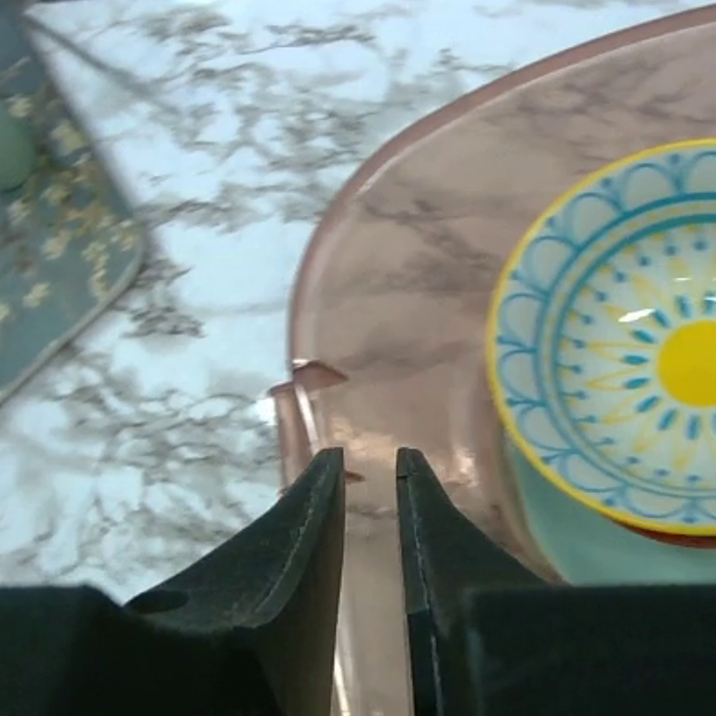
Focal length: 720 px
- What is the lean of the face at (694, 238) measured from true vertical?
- Roughly 39 degrees
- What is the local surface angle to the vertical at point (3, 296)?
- Roughly 89 degrees
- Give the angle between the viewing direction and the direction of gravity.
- Roughly 30 degrees
